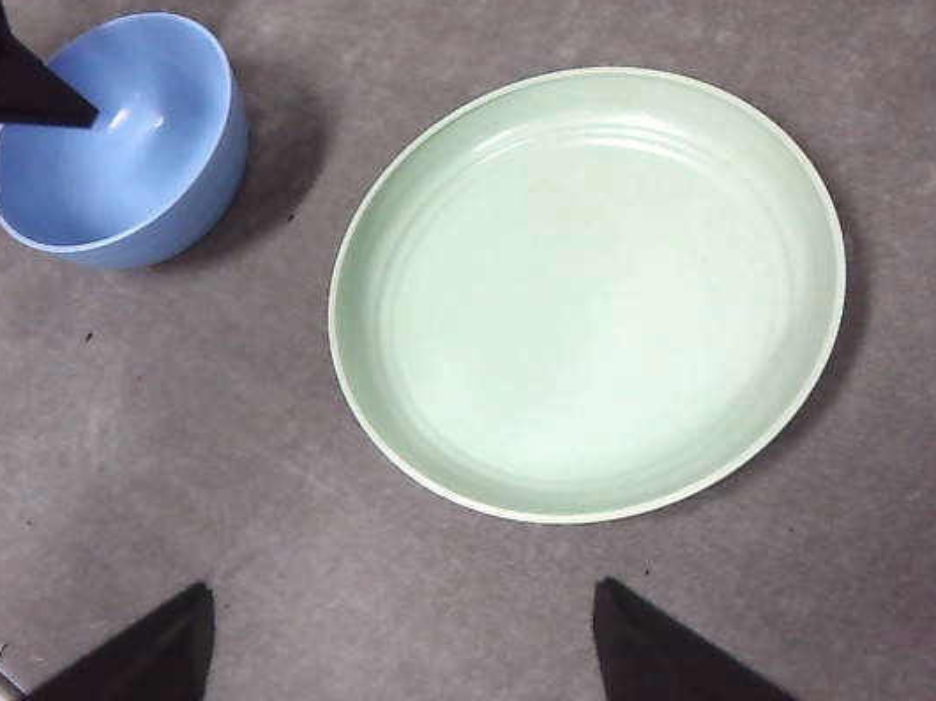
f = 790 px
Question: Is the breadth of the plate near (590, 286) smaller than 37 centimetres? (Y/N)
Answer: Y

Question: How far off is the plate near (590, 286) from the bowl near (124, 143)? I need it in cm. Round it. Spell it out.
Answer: twenty-seven centimetres

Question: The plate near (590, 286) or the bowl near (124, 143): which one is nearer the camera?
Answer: the plate

